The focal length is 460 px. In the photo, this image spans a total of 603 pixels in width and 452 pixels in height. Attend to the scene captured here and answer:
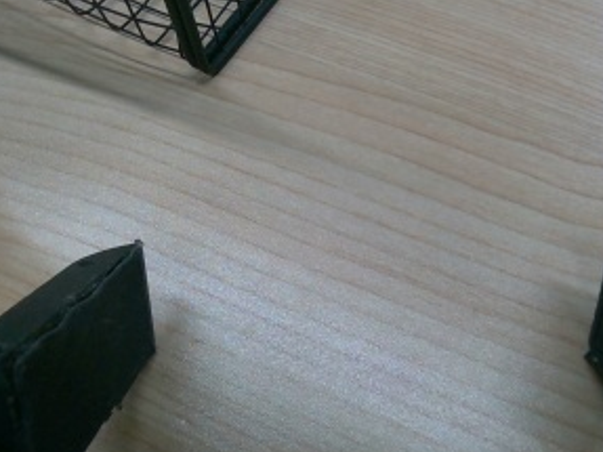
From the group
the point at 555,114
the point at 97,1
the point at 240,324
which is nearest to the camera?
the point at 240,324

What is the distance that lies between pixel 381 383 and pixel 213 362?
0.035 m

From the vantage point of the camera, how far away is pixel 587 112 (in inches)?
4.72

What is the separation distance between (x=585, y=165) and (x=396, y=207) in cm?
5.1

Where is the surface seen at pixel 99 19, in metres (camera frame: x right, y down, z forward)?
(-0.063, -0.064, 0.147)

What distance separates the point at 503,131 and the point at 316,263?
0.204 ft

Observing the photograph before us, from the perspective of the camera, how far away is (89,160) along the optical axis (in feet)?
0.401

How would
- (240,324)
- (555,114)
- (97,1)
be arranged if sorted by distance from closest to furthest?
(240,324) < (555,114) < (97,1)

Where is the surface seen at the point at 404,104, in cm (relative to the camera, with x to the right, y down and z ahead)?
(2.9, -3.4, 12.5)

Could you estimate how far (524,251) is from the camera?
0.337 feet

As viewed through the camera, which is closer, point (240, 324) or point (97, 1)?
point (240, 324)

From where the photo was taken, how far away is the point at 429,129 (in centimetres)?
12.0

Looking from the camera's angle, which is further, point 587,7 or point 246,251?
point 587,7

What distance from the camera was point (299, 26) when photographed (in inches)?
5.56

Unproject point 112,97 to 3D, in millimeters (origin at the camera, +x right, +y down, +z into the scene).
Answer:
(-53, -36, 132)

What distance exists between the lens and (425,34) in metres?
0.137

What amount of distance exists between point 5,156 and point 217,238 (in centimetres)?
6.3

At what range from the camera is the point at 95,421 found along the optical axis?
0.070m

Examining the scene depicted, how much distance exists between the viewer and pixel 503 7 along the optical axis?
141 mm

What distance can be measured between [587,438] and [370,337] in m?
0.046

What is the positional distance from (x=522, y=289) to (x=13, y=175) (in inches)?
5.03

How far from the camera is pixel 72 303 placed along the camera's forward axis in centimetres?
6.6
